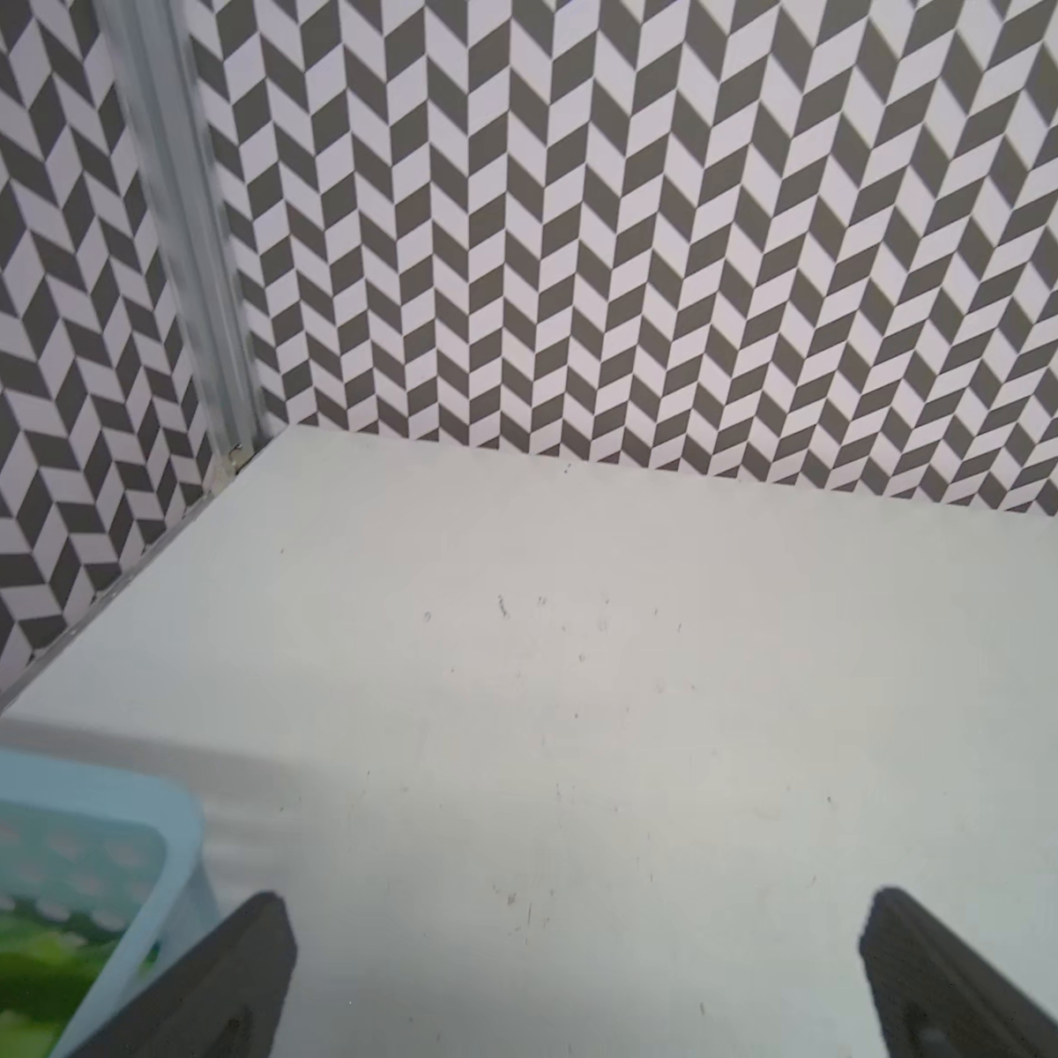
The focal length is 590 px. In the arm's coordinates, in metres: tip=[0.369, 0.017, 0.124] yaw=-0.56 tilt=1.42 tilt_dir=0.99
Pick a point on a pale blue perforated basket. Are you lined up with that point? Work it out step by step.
Pale blue perforated basket: at (64, 823)
Spot straight below the gripper: below the picture
Gap right in the picture ≈ -0.113 m
Gap up in the picture ≈ 0.035 m
Picture right, in the arm's axes = (cos(yaw), sin(yaw)) = (cos(-0.56), sin(-0.56)) = (0.847, -0.531)
Picture up, in the arm's axes = (-sin(yaw), cos(yaw)) = (0.531, 0.847)
Move = gap right × picture right + gap up × picture up = -0.113 × (0.847, -0.531) + 0.035 × (0.531, 0.847) = (-0.077, 0.090) m
New position = tip + move = (0.369, 0.017) + (-0.077, 0.090) = (0.292, 0.107) m
Distance to move = √((-0.077)² + 0.090²) = 0.118 m
Lined up (within 0.02 m)? 0.118 ≥ 0.02, so no
